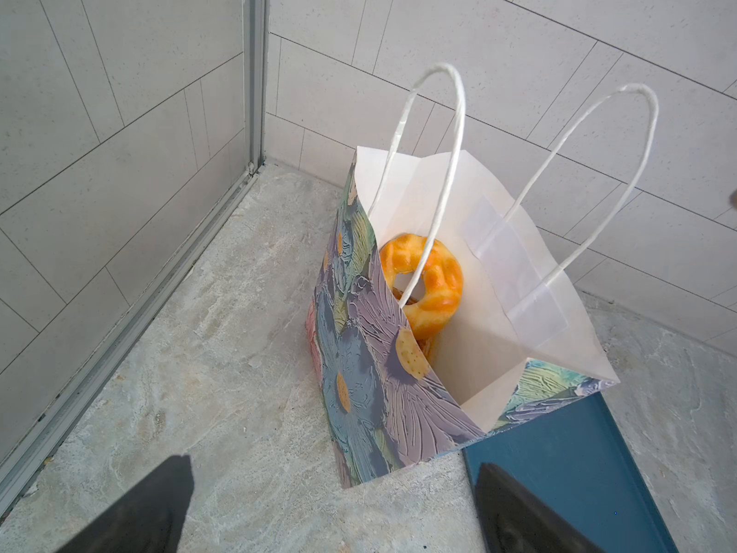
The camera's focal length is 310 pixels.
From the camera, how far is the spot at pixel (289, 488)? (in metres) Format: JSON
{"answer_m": 0.32}
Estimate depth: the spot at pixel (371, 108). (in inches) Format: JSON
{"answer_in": 22}
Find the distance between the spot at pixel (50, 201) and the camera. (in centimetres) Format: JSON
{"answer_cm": 27}
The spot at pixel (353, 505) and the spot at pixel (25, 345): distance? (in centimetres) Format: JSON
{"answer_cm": 38}
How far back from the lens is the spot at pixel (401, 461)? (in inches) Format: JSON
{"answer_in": 9}
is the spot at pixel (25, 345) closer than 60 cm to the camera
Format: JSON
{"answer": true}
